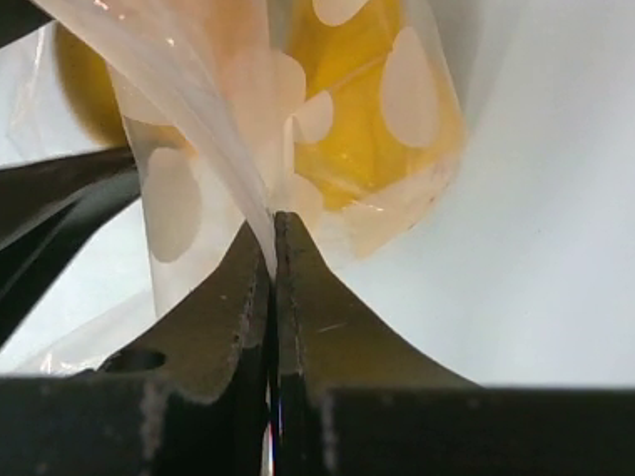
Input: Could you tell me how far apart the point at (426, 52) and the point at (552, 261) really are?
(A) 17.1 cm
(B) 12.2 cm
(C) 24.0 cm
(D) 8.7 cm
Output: D
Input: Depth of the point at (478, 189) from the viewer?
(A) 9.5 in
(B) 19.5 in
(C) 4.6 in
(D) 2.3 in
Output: A
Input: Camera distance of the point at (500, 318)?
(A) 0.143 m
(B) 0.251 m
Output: B
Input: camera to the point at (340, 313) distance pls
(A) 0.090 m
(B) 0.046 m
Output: A
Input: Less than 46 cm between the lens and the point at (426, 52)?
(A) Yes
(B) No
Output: A
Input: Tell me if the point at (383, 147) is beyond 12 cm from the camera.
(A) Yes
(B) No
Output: A
